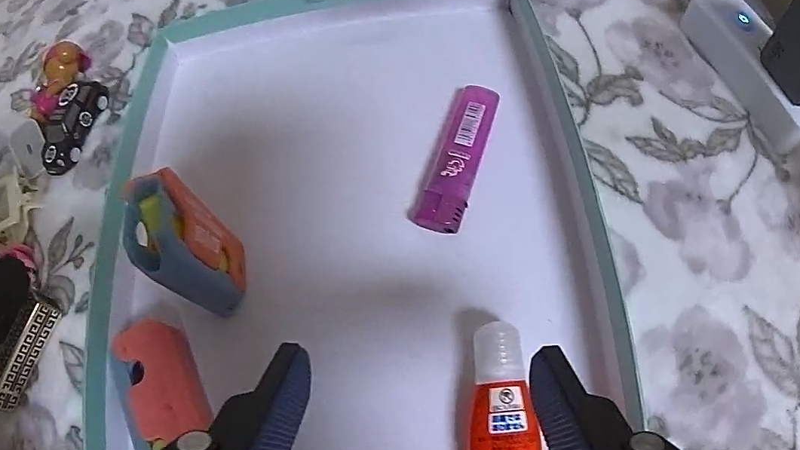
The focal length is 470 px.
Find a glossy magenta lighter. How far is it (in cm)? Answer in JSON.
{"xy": [458, 159], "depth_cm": 21.0}
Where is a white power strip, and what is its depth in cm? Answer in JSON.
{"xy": [754, 69], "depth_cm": 21.1}
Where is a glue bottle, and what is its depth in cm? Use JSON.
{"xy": [503, 441], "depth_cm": 15.2}
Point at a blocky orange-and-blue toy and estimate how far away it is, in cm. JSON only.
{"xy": [184, 243], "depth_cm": 15.6}
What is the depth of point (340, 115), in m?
0.240
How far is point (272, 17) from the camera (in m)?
0.260
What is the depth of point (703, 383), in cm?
17.2
